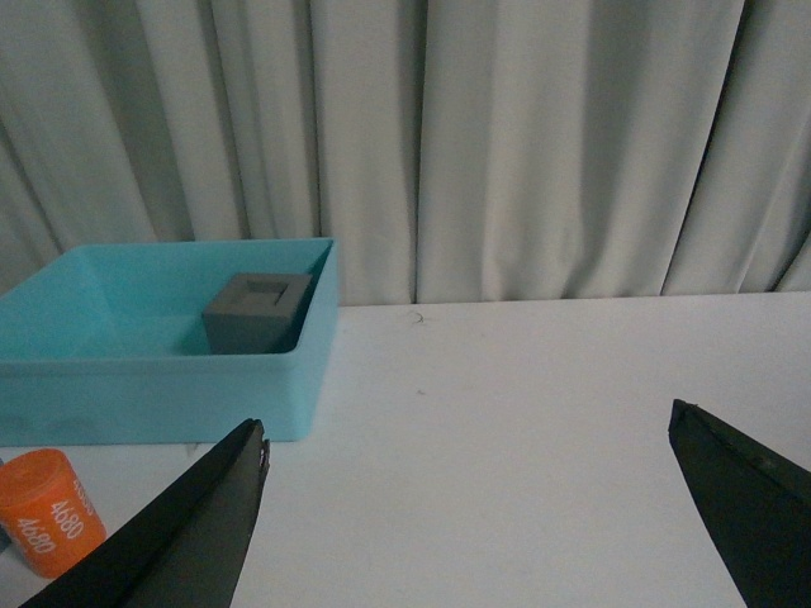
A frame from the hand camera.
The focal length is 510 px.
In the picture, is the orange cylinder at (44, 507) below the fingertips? yes
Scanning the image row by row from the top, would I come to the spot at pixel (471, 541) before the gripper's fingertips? no
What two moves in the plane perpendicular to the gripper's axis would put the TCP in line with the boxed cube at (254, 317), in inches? 6.1 in left; 7.0 in down
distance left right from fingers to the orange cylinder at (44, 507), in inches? 9.4 in left
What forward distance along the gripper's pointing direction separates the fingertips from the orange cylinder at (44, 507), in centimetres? roughly 13.6 cm
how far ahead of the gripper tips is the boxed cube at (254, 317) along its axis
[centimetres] roughly 33.8 cm
